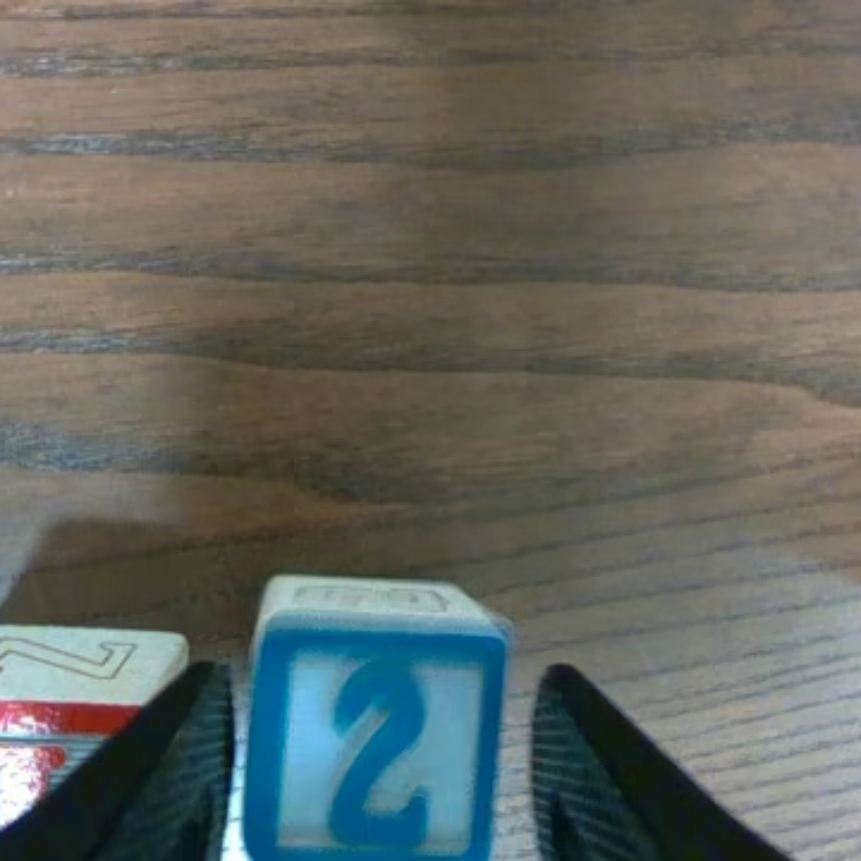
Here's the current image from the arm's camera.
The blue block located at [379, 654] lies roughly 0.4 inches from the fingertips.
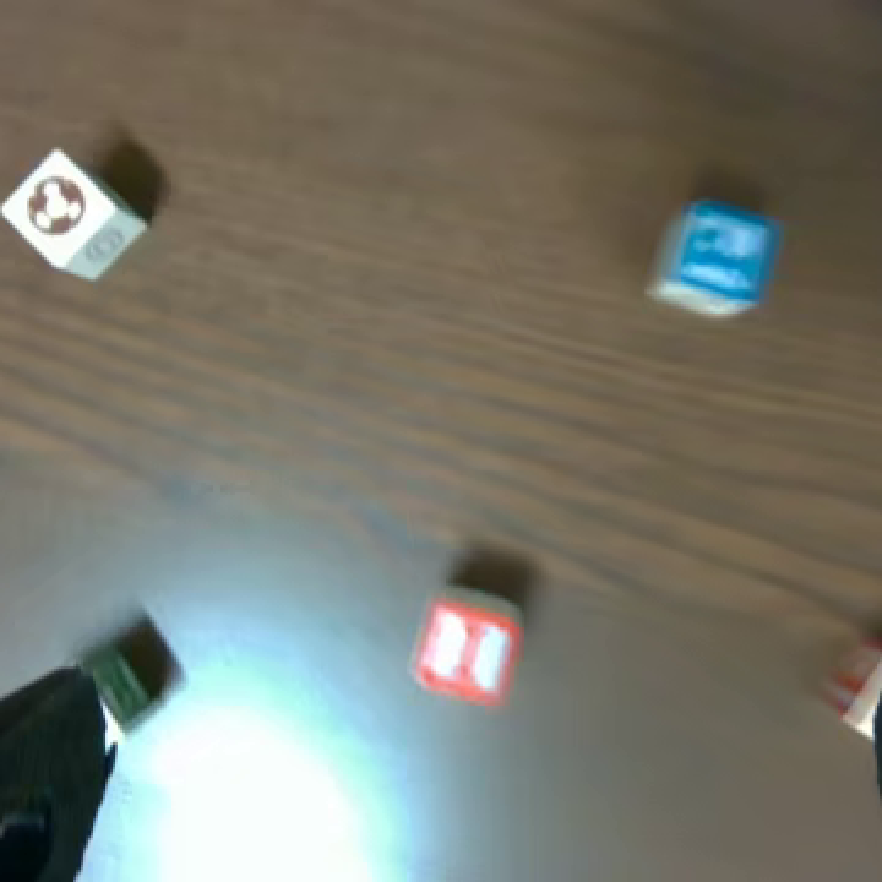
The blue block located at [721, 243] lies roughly 8.8 inches from the fingertips.
